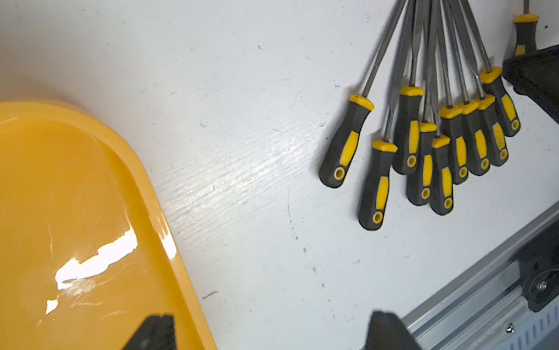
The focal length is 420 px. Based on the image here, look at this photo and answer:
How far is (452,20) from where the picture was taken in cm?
30.5

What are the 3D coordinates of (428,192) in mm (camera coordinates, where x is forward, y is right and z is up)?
(332, 114, -10)

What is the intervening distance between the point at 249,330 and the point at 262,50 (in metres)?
0.184

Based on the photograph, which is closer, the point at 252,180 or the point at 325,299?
the point at 252,180

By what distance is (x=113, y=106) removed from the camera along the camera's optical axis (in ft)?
0.747

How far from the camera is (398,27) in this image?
0.290 m

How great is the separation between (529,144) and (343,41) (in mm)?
226

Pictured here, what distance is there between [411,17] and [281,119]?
0.118 m

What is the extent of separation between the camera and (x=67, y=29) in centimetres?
20.6

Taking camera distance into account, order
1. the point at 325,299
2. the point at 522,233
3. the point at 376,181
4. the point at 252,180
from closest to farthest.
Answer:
the point at 252,180 → the point at 376,181 → the point at 325,299 → the point at 522,233

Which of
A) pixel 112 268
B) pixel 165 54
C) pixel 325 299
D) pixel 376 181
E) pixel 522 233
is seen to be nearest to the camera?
pixel 165 54

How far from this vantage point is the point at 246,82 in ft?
0.839

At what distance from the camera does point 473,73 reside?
32.9 centimetres

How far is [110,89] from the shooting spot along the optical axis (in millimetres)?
224

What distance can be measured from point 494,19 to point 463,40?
1.53 inches

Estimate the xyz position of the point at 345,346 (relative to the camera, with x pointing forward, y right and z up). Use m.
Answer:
(0.365, 0.052, -0.123)

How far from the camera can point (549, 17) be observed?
35.1cm

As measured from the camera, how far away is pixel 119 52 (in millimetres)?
220

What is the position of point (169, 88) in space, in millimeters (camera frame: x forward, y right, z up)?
(237, -63, 47)

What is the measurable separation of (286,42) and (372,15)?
0.068 metres

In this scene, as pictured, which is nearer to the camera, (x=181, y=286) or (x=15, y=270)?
(x=181, y=286)

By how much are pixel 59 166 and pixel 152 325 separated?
0.530 feet

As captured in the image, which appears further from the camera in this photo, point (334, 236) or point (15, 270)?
point (334, 236)
